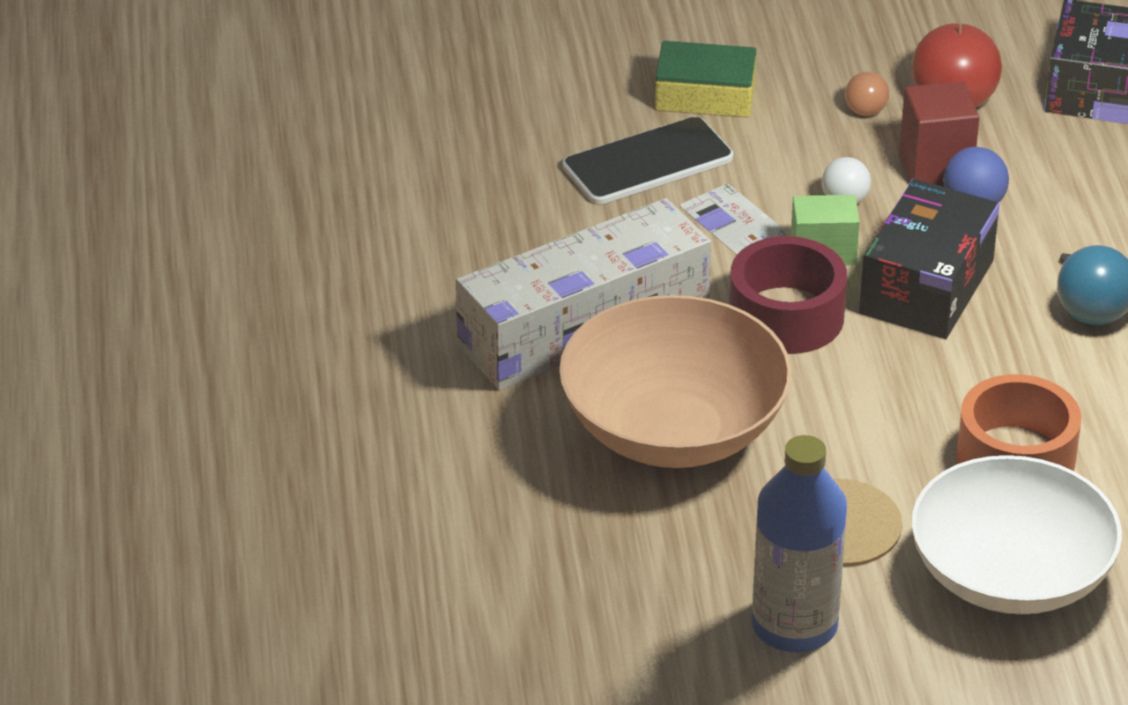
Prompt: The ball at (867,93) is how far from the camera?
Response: 3.08 metres.

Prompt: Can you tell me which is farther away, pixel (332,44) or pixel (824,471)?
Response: Pixel (332,44).

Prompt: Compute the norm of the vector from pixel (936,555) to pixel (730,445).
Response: 0.18 metres.

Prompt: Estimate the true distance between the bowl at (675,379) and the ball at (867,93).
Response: 0.40 metres.

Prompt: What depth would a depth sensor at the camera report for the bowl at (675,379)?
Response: 2.82 metres.

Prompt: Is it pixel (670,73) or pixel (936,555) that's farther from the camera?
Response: Pixel (670,73).

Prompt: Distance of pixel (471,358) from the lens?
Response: 2.84 metres.

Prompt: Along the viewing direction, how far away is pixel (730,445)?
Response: 2.69 metres.

